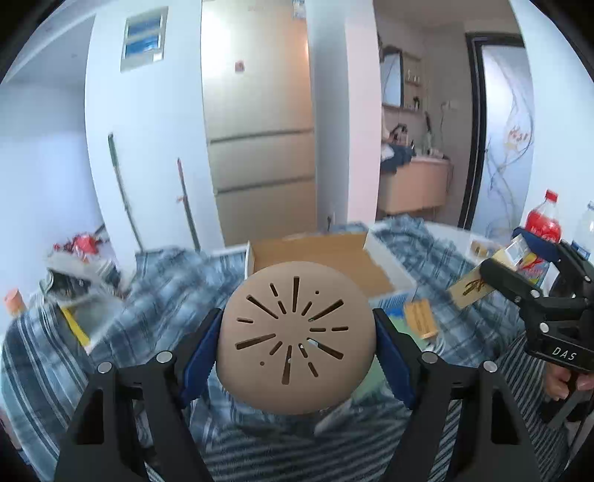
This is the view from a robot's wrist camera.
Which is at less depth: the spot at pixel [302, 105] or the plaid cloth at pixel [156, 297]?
plaid cloth at pixel [156, 297]
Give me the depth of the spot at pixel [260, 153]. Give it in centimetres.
100.0
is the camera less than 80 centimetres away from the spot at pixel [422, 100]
no
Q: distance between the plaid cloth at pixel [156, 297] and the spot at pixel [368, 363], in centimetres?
33.7
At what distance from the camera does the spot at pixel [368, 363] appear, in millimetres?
90
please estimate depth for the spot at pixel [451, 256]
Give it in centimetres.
36.1
